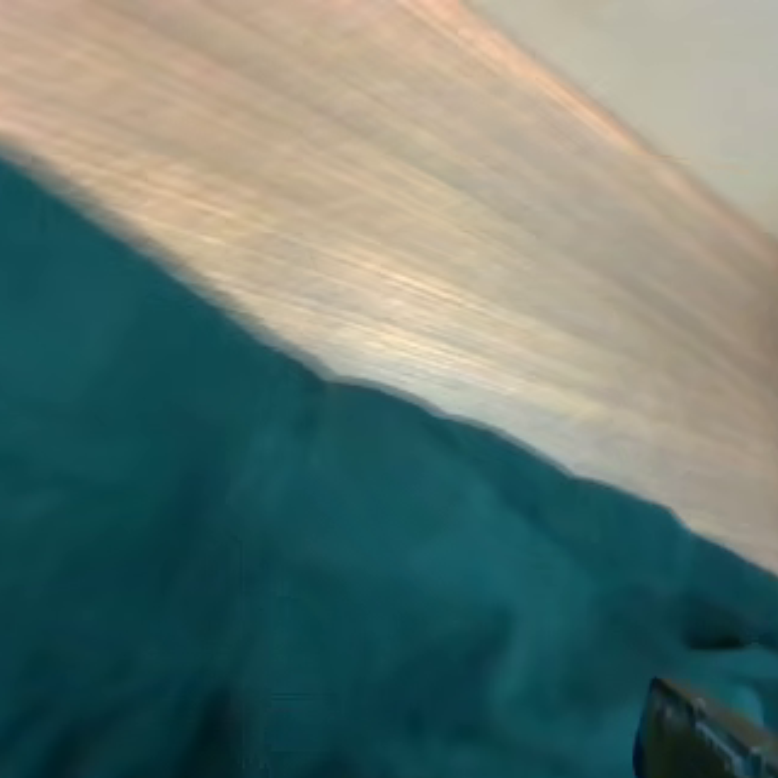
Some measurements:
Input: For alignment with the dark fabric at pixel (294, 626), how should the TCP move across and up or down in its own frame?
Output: Left: 0.2 centimetres and down: 8.2 centimetres.
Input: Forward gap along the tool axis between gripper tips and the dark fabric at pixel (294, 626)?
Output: About 11.6 centimetres.
